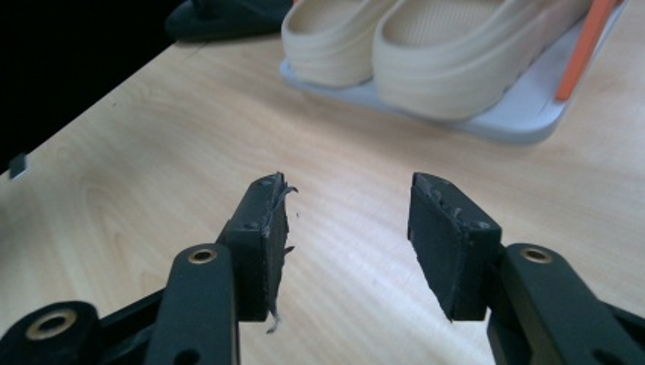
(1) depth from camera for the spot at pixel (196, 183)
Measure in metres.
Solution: Maybe 0.280 metres.
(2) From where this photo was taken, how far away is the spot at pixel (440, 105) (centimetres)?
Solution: Estimated at 20.2 centimetres.
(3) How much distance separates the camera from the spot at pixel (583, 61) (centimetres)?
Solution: 18.4 centimetres.
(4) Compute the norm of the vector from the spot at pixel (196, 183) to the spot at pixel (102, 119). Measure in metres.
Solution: 0.228 metres or so.
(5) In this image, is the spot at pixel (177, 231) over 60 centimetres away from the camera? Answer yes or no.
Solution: No.
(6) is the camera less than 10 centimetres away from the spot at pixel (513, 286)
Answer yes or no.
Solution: Yes.
